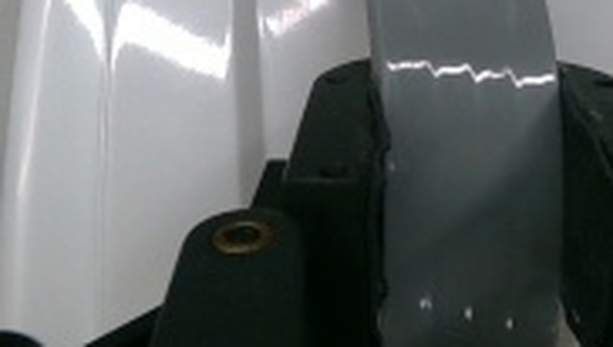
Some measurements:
How far off is pixel (554, 190) from whoever took this picture?
Answer: Depth: 9.3 cm.
how far away is pixel (358, 217) from the camera in this shot
Answer: About 7.9 cm from the camera.
Given pixel (479, 234) and pixel (291, 288), return the one farther from the camera.
Answer: Pixel (479, 234) lies farther out.
Tell me how far into the scene pixel (362, 277) sits, measured from the camera.
Answer: Close to 8.2 cm.
What is the Euclidean distance between pixel (479, 234) and pixel (362, 277)?
Answer: Approximately 2.0 cm.
Find the distance between pixel (335, 240) and pixel (358, 217).
Answer: Roughly 0.4 cm in a straight line.
